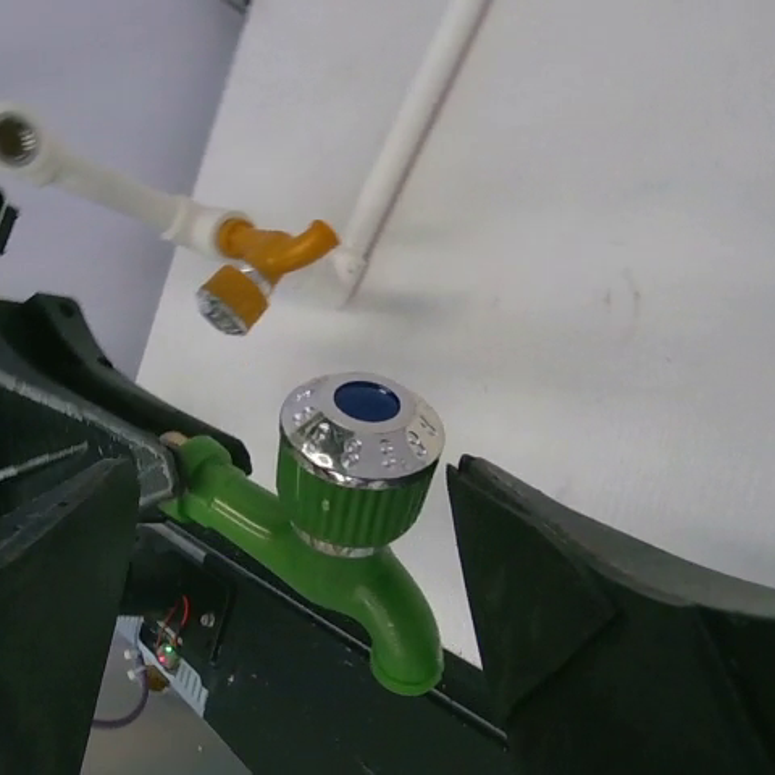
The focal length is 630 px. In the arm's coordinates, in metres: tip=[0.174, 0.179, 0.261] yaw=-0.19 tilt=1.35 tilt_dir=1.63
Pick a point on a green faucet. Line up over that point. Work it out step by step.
Green faucet: pixel (359, 439)
Spot straight below the gripper: (293, 469)
Offset right in the picture ~ 0.016 m
Offset up in the picture ~ 0.005 m
Picture right, in the arm's axes = (cos(yaw), sin(yaw)) = (cos(-0.19), sin(-0.19)) = (0.982, -0.189)
Picture up, in the arm's axes = (-sin(yaw), cos(yaw)) = (0.189, 0.982)
Move = offset right * picture right + offset up * picture up = 0.016 * (0.982, -0.189) + 0.005 * (0.189, 0.982) = (0.017, 0.002) m
New position = tip + move = (0.174, 0.179) + (0.017, 0.002) = (0.191, 0.181) m
Distance to move = sqrt(0.017**2 + 0.002**2) = 0.017 m
Lined up to begin with (within 0.02 m)? 0.017 < 0.02, so yes
